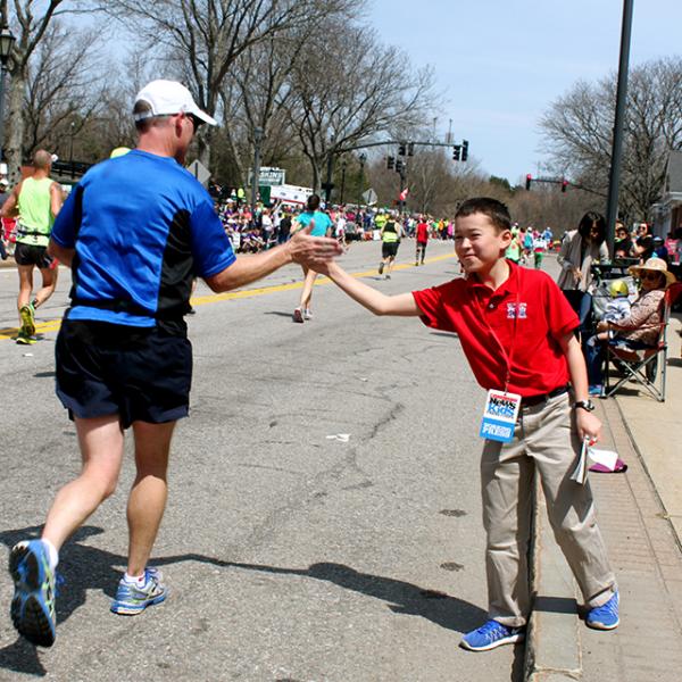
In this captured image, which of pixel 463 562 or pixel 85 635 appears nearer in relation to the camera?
pixel 85 635

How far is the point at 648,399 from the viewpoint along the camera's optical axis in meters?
10.5

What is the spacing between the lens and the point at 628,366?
34.3 ft

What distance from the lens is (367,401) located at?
9.37 metres

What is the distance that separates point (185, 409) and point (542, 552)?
80.2 inches

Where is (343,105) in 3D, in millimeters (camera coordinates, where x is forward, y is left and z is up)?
(61375, -167, 13836)

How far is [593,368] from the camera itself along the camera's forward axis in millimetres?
10445

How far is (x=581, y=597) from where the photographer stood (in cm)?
459

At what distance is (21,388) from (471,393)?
4.33m

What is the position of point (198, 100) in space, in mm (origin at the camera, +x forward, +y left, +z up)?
(45312, 6178, 10412)

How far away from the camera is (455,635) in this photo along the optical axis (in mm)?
4316

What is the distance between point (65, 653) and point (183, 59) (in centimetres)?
4449

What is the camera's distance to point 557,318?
405cm

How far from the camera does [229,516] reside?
5.58 m

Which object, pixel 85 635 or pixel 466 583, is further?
pixel 466 583

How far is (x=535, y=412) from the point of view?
4094 mm

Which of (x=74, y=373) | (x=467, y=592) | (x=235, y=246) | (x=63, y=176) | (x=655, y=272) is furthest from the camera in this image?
(x=63, y=176)

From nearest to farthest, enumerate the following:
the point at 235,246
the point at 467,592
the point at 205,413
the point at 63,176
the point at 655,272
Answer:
the point at 467,592, the point at 205,413, the point at 655,272, the point at 235,246, the point at 63,176

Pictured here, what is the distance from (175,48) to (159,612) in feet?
133

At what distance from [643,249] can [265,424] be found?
30.4 feet

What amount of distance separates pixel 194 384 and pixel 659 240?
20051mm

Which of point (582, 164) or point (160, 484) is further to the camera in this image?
point (582, 164)

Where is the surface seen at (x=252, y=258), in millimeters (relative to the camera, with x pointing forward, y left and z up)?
(4113, 346, 324)
